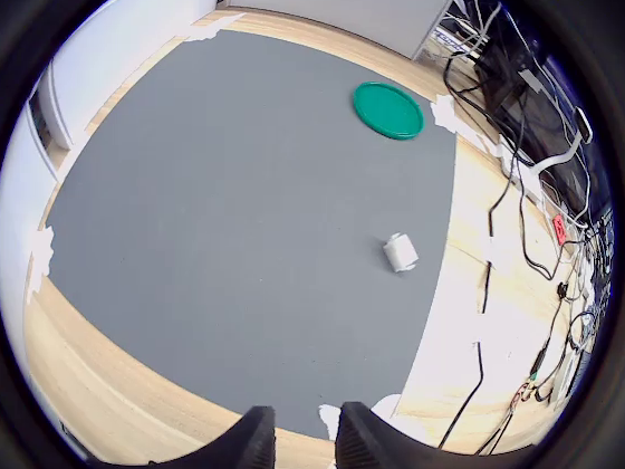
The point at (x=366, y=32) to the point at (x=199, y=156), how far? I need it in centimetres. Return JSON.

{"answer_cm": 32.1}

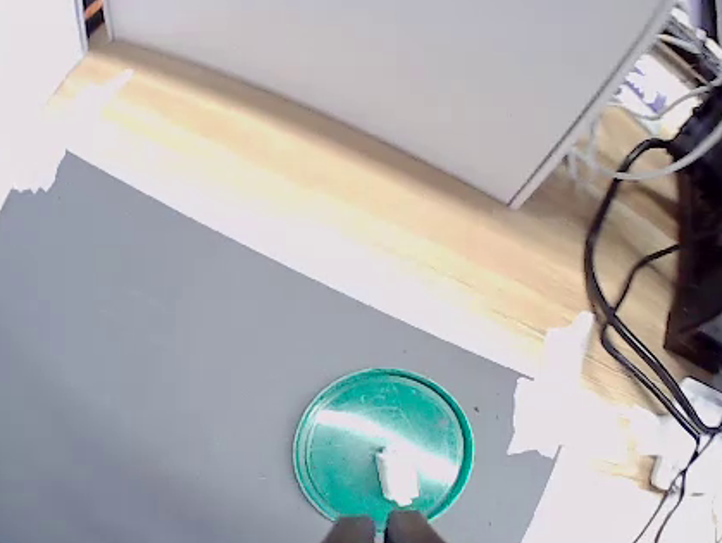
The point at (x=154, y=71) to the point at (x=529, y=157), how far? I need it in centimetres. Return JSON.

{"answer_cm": 25.4}

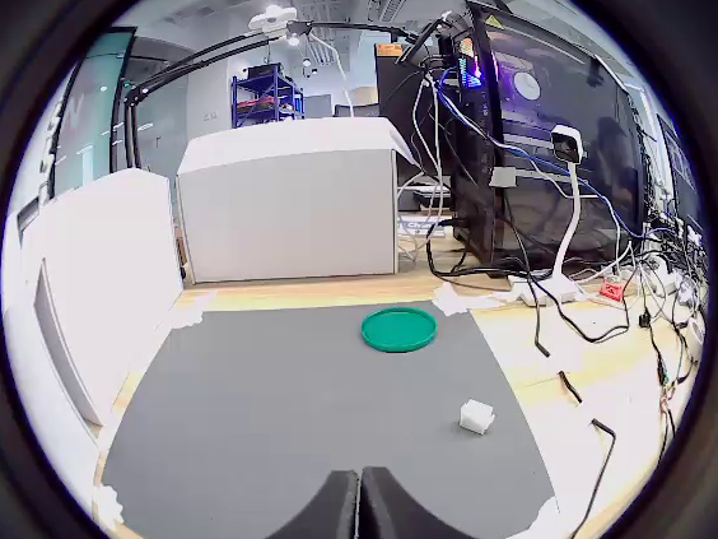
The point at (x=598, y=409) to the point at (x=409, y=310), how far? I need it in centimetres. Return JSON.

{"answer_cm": 28.6}

